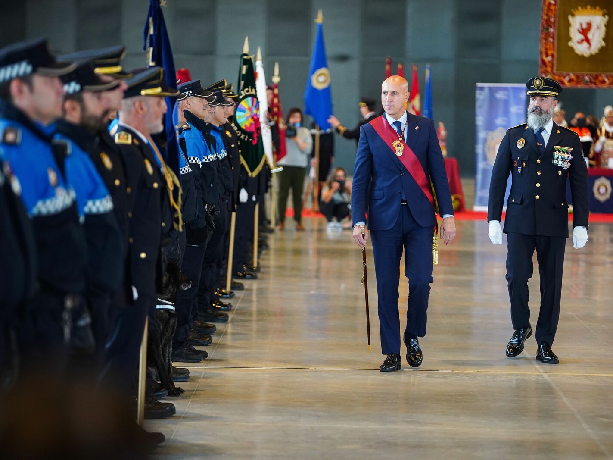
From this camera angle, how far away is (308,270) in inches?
755

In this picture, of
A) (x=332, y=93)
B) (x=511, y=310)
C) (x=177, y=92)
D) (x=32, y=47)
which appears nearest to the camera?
(x=32, y=47)

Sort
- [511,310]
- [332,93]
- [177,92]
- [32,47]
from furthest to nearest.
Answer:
[332,93] > [511,310] > [177,92] > [32,47]

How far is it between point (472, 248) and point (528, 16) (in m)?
19.8

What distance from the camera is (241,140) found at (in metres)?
18.3

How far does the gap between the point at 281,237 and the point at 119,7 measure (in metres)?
18.7

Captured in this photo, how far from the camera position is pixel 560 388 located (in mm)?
10098

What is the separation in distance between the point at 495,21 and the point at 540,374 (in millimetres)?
32250

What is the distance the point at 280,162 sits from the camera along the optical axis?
26.8 metres

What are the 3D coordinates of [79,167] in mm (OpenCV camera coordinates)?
(-798, -221, 6147)

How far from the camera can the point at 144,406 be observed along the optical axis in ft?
28.1

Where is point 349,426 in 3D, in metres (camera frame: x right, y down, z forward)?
(0.21, 0.95, 8.48)

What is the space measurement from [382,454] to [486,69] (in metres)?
35.5

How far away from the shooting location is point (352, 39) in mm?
42493

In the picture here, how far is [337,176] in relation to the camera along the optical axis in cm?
2733

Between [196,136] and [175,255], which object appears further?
[196,136]

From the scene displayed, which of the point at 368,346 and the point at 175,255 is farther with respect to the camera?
the point at 368,346

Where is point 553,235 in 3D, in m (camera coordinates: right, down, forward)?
(1.57, 0.03, 11.12)

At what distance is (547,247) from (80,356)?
17.8 feet

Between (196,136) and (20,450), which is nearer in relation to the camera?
(20,450)

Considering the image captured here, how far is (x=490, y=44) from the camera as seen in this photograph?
42404mm

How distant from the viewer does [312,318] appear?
1414cm

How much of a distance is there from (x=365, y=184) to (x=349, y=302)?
4.89 m
